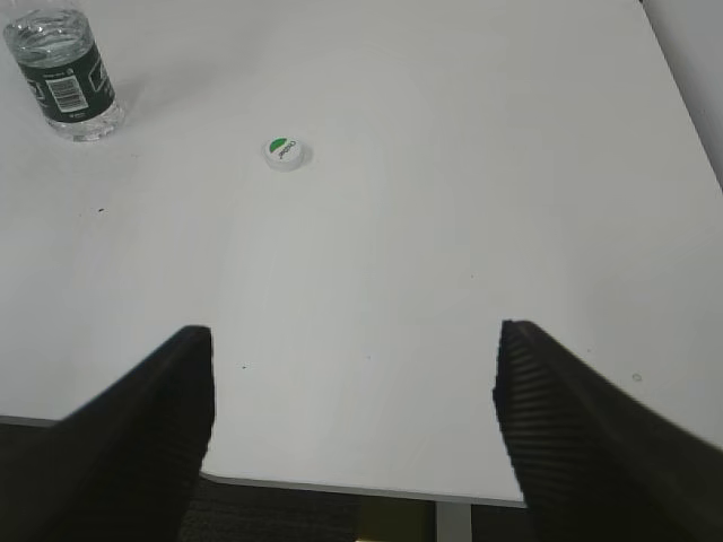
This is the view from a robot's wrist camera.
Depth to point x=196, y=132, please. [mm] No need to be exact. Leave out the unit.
485
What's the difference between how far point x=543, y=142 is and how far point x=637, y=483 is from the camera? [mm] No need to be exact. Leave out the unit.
440
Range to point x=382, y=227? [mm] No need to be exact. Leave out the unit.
437
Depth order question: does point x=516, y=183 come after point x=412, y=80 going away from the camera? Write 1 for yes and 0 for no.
0
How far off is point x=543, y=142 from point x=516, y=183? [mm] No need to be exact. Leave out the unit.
62
